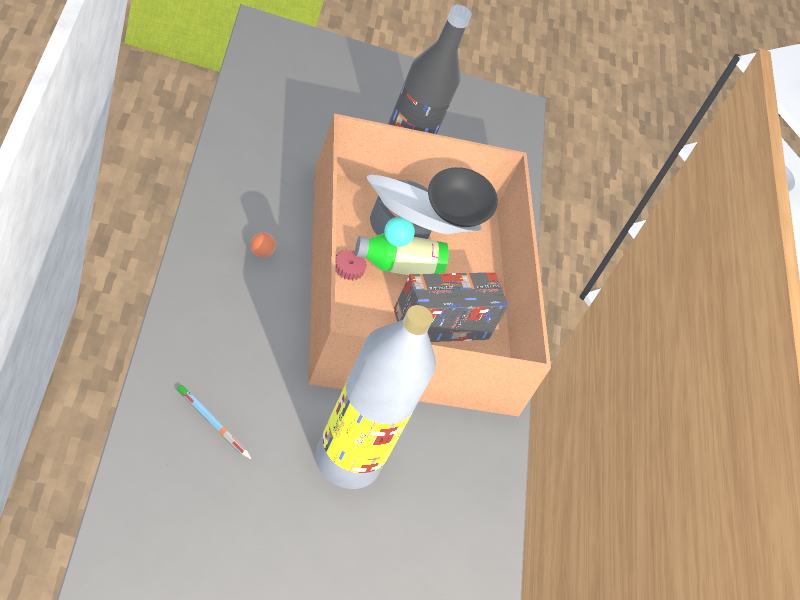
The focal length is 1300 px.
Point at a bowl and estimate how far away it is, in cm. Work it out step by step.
Position in the image: (462, 197)
Endpoints: (428, 197), (496, 197)
Apparent span = 496 - 428 = 68 px
Physical span ≈ 10.0 cm
Depth = focal length · physical span / apparent span = 1300 · 10.0 / 68 = 191.2 cm
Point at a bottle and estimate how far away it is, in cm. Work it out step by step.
Position in the image: (432, 79)
Endpoints: (413, 60), (460, 79)
Apparent span = √((460 - 413)² + (79 - 60)²) = 51 px
Physical span ≈ 7.5 cm
Depth = focal length · physical span / apparent span = 1300 · 7.5 / 51 = 191.2 cm
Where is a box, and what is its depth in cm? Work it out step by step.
Position in the image: (455, 304)
Endpoints: (394, 308), (507, 306)
Apparent span = √((507 - 394)² + (308 - 306)²) = 113 px
Physical span ≈ 15.9 cm
Depth = focal length · physical span / apparent span = 1300 · 15.9 / 113 = 182.9 cm
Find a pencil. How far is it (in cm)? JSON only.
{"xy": [212, 420], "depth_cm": 164.1}
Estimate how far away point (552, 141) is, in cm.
364.6
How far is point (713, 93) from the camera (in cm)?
276.0
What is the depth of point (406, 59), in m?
2.205
